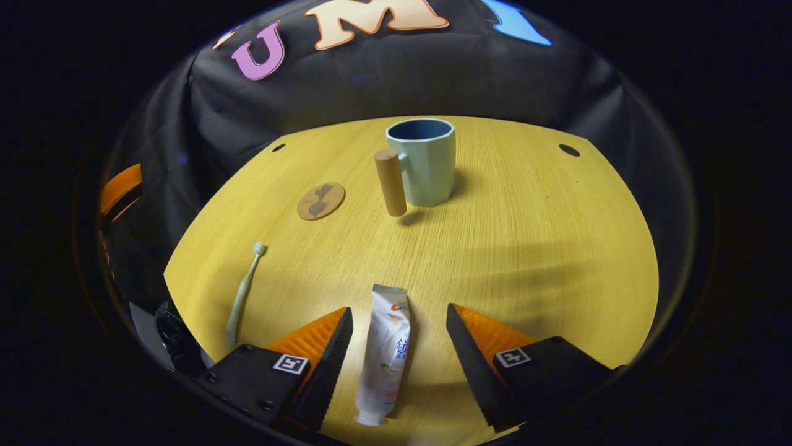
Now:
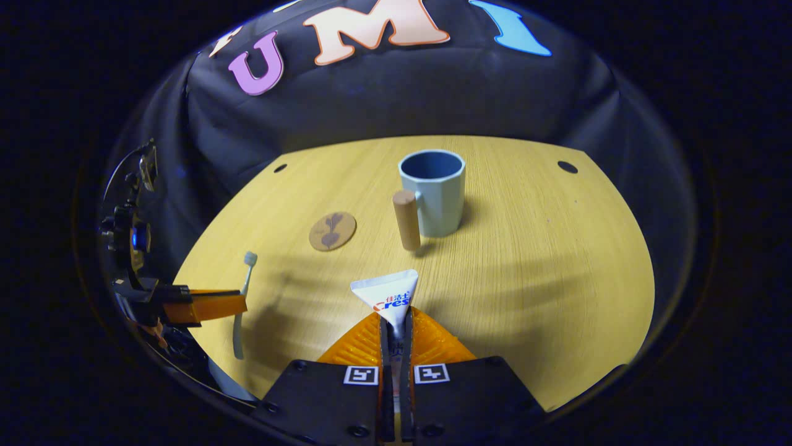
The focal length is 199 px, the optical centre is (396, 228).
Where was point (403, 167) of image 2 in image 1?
[390, 131]
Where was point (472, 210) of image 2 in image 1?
[465, 181]
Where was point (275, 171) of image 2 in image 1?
[273, 150]
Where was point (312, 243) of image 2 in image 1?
[299, 213]
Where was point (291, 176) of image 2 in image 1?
[288, 154]
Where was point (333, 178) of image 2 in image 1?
[328, 154]
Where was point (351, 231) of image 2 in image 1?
[339, 200]
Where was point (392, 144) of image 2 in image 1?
[390, 123]
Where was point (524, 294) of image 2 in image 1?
[520, 270]
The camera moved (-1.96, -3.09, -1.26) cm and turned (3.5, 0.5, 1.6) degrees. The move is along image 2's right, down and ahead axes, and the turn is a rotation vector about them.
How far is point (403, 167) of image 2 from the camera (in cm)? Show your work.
Match in image 1: (390, 131)
Lens distortion: too large to triangulate
Depth ~ 22.7 cm
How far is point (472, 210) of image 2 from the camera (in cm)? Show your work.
Match in image 1: (465, 181)
Lens distortion: too large to triangulate
Depth ~ 28.7 cm
